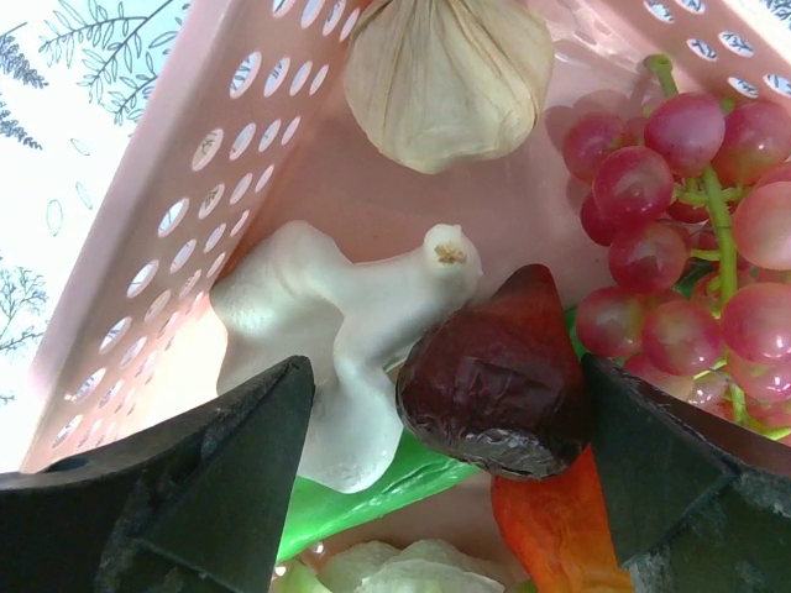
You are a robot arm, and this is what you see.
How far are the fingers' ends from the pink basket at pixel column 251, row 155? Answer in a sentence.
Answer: The pink basket is located 0.073 metres from the end effector's fingertips.
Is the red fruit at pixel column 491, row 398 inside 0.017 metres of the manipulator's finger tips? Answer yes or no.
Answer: No.
